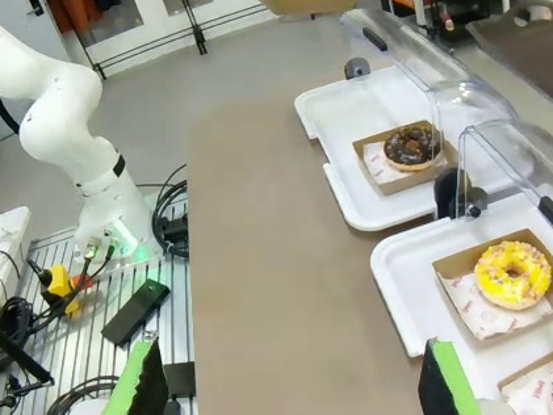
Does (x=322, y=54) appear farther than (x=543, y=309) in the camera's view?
Yes

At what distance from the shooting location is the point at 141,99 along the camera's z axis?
350.6cm

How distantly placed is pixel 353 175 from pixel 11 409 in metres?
0.766

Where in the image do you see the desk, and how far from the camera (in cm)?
(279,284), 65.8 cm

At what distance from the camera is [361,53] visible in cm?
109.1

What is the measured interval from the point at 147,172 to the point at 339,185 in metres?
2.040

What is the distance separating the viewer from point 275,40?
11.980 ft

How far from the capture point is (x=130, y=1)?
384.4 cm

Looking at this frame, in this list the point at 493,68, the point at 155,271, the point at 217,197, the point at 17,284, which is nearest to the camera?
the point at 217,197

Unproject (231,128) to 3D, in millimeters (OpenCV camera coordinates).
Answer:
(-98, -175, 1034)

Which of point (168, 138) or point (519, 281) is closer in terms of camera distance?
point (519, 281)

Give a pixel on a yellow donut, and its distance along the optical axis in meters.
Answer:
[508,272], 0.527 meters

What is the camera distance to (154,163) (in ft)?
8.762

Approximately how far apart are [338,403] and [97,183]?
65.6cm

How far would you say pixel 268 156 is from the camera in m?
0.905

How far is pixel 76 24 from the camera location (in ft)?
12.151

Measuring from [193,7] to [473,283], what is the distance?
4020 mm

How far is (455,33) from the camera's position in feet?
9.461

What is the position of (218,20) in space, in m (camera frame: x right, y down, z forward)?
(-0.517, -1.695, 4.074)
